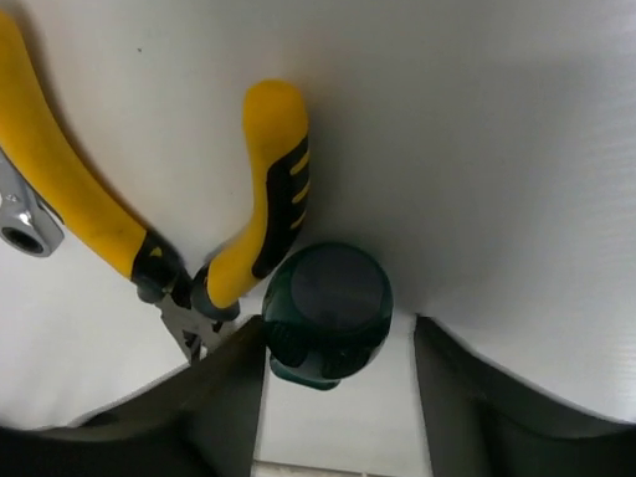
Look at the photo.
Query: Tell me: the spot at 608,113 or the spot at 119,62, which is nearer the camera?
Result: Should be the spot at 608,113.
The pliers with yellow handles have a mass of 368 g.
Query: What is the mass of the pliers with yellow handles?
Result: The pliers have a mass of 368 g.
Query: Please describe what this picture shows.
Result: The picture shows a dark green object between two dark gripper fingers, beside yellow-and-black pliers and part of a silver metal tool on a pale surface.
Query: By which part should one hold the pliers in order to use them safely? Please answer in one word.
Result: Handles
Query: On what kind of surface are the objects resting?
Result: A plain, light-coloured surface
